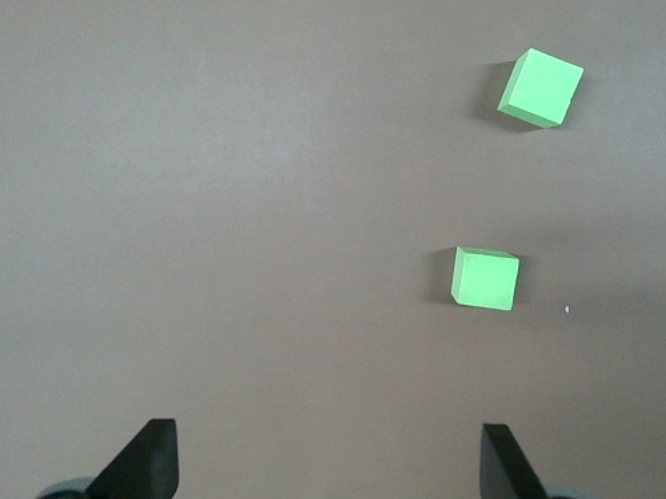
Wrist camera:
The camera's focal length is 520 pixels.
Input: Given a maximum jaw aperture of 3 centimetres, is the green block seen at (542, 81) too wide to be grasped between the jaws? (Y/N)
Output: Y.
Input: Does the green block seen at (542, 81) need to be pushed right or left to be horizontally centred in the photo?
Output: Left.
